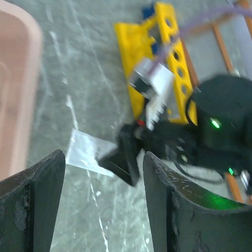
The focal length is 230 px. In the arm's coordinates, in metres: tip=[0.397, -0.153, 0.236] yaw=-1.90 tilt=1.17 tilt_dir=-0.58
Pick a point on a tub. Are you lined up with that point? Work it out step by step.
Tub: pixel (24, 78)
Going straight down, the gripper lands at: (31, 165)
Offset right in the picture ≈ -0.043 m
Offset up in the picture ≈ 0.072 m
Picture right, in the arm's axes = (cos(yaw), sin(yaw)) = (cos(-1.90), sin(-1.90)) = (-0.323, -0.946)
Picture up, in the arm's axes = (-sin(yaw), cos(yaw)) = (0.946, -0.323)
Move = offset right · picture right + offset up · picture up = -0.043 · (-0.323, -0.946) + 0.072 · (0.946, -0.323) = (0.082, 0.017) m
New position = tip + move = (0.397, -0.153) + (0.082, 0.017) = (0.479, -0.136) m
Distance to move = √(0.082² + 0.017²) = 0.084 m
Lined up (within 0.02 m)? 0.084 ≥ 0.02, so no
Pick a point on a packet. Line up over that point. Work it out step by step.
Packet: pixel (82, 149)
Going straight down, the gripper lands at: (31, 165)
Offset right in the picture ≈ 0.082 m
Offset up in the picture ≈ 0.029 m
Picture right, in the arm's axes = (cos(yaw), sin(yaw)) = (cos(-1.90), sin(-1.90)) = (-0.323, -0.946)
Picture up, in the arm's axes = (-sin(yaw), cos(yaw)) = (0.946, -0.323)
Move = offset right · picture right + offset up · picture up = 0.082 · (-0.323, -0.946) + 0.029 · (0.946, -0.323) = (0.001, -0.087) m
New position = tip + move = (0.397, -0.153) + (0.001, -0.087) = (0.398, -0.240) m
Distance to move = √(0.001² + (-0.087)²) = 0.087 m
Lined up already (within 0.02 m)? 0.087 ≥ 0.02, so no
